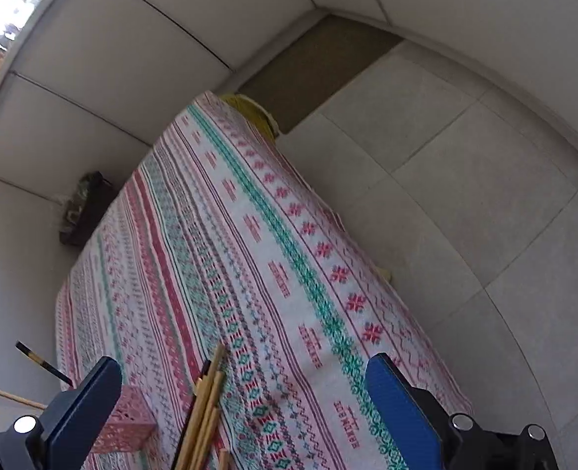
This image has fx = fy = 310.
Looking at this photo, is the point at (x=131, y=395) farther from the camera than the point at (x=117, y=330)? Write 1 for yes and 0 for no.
0
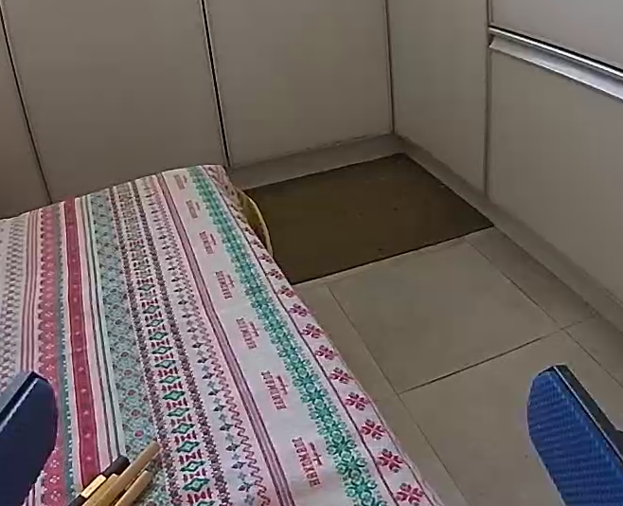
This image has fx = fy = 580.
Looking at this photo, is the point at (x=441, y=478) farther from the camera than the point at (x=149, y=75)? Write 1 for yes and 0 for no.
0
